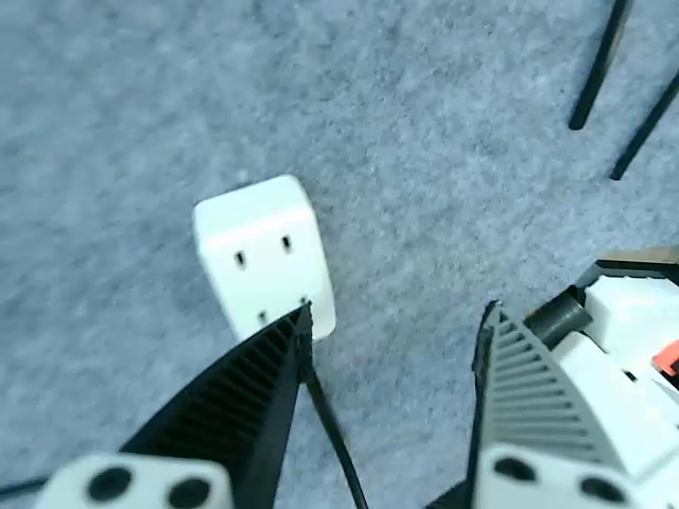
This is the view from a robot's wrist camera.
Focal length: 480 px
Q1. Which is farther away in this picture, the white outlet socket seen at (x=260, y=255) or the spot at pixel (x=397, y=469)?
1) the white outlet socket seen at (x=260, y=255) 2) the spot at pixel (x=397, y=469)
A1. 2

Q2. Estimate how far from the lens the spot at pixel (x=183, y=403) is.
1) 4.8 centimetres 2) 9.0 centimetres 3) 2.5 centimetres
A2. 2

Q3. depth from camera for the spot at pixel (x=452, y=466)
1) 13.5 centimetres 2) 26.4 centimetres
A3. 2

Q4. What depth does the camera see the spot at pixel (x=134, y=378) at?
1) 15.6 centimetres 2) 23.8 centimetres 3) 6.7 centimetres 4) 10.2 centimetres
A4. 1

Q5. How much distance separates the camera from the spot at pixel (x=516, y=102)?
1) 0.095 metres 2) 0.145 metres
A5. 2

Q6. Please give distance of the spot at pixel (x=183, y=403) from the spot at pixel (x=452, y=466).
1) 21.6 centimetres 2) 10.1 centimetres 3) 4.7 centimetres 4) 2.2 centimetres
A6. 1

